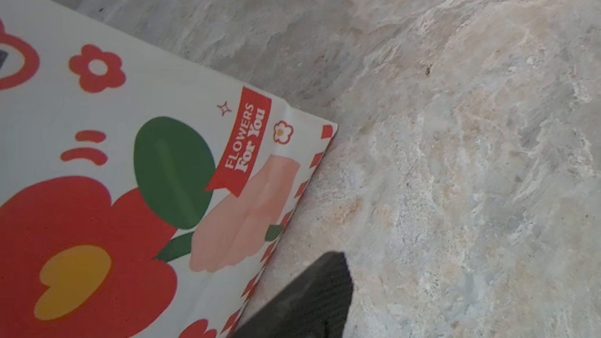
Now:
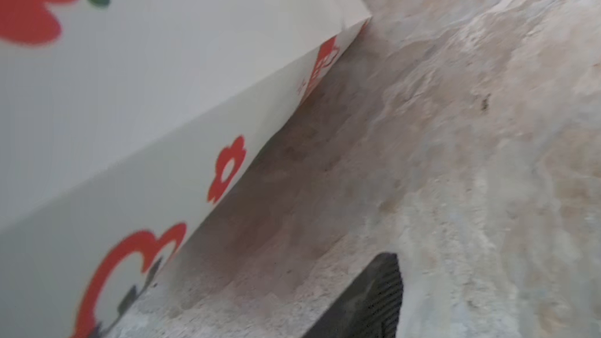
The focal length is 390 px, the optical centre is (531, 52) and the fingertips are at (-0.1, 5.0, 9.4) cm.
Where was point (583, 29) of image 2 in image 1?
[494, 26]
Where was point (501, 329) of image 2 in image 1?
[423, 197]
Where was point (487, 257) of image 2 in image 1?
[419, 160]
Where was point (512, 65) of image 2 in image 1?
[448, 46]
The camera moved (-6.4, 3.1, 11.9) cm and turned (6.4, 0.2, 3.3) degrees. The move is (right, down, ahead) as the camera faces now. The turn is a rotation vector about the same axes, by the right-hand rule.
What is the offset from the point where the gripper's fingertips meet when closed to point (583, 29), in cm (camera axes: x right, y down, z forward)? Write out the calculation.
Match in image 1: (494, 26)
Lens distortion: small
Corrected for the turn = (494, 26) rotated by (-6.4, -0.2, -3.3) degrees = (492, 72)
Shift in x = 492 − 583 = -91 px
Pixels from centre = 492 − 531 = -39 px
Depth = (focal length × move right − pixels from centre × move ahead) ÷ shift = (390 × (-6.4) − (-39) × 11.9) ÷ (-91) = (-2496 − (-464.1)) ÷ (-91) = -2031.9 ÷ (-91) = 22.3 cm
Right of the camera = (x − centre x) × depth ÷ focal length = (583 − 531) × 22.3 ÷ 390 = 3.0 cm
Down from the camera = (y − centre y) × depth ÷ focal length = (29 − 52) × 22.3 ÷ 390 = -1.3 cm
From the fingertips = (right, down, depth) − fingertips = (3.0, -1.3, 22.3) − (-0.1, 5.0, 9.4) = (3.1, -6.3, 12.9) cm
Between the fingers? no
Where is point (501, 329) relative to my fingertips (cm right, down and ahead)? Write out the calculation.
Match in image 1: (423, 197)
Lens distortion: small
Corrected for the turn = (423, 197) rotated by (-6.4, -0.2, -3.3) degrees = (426, 256)
Shift in x = 426 − 501 = -75 px
Pixels from centre = 426 − 531 = -105 px
Depth = (focal length × move right − pixels from centre × move ahead) ÷ shift = (390 × (-6.4) − (-105) × 11.9) ÷ (-75) = (-2496 − (-1249.5)) ÷ (-75) = -1246.5 ÷ (-75) = 16.6 cm
Right of the camera ≈ -1.3 cm
Down from the camera ≈ 10.9 cm
From the fingertips = (right, down, depth) − fingertips = (-1.3, 10.9, 16.6) − (-0.1, 5.0, 9.4) = (-1.2, 5.9, 7.2) cm
Between the fingers? no
